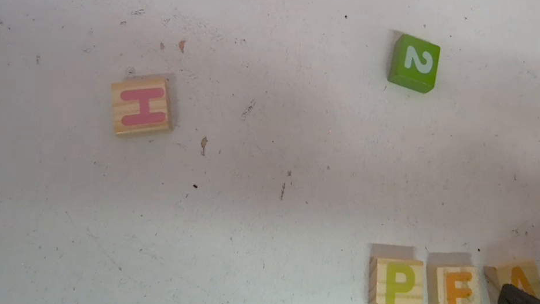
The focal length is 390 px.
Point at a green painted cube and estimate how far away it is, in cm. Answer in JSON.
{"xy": [415, 61], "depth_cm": 26.8}
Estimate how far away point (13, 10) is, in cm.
24.1
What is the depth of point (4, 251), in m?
0.211
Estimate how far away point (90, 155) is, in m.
0.230
